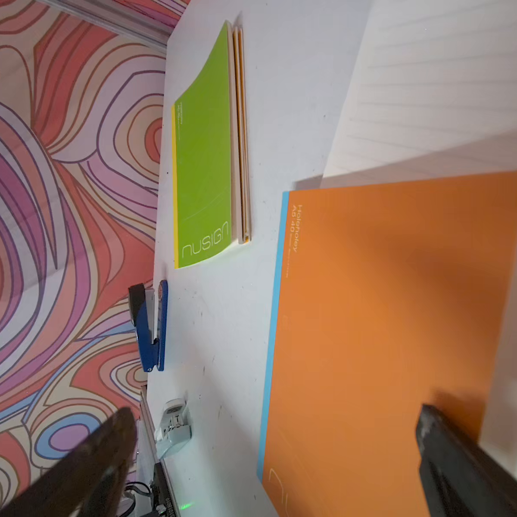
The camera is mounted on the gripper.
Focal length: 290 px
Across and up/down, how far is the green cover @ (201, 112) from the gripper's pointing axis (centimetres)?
Left: 9.4 centimetres, up: 8.0 centimetres.
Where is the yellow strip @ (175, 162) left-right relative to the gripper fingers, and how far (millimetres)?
Left: 145 millimetres.
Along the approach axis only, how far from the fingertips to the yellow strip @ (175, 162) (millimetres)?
339 millimetres.
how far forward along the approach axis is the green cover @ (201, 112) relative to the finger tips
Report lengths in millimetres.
307 millimetres.
